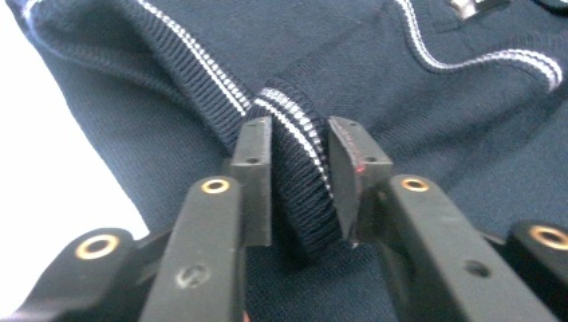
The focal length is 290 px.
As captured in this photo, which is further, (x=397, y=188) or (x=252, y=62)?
(x=252, y=62)

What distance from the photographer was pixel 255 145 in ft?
0.288

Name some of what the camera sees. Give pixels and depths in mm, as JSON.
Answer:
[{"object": "garment", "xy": [302, 181], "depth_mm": 104}]

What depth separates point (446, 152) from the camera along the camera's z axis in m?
0.151

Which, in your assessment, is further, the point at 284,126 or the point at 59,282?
the point at 284,126

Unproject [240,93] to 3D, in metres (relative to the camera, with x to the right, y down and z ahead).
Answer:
(-0.017, -0.027, 0.117)

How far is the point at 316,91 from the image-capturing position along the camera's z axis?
123 millimetres

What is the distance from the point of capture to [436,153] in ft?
0.491

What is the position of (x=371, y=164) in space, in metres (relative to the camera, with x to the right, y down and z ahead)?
(0.024, 0.001, 0.079)

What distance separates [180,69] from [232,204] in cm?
7.6

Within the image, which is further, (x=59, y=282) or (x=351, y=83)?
(x=351, y=83)

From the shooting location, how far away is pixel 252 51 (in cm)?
13.4

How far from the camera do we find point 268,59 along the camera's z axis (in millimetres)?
134

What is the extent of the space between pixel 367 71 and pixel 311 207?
0.080 meters

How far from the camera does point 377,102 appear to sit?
0.141 metres

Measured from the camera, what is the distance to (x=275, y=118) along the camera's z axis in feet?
0.362

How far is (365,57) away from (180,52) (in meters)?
0.089

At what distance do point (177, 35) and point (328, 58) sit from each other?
0.068 m
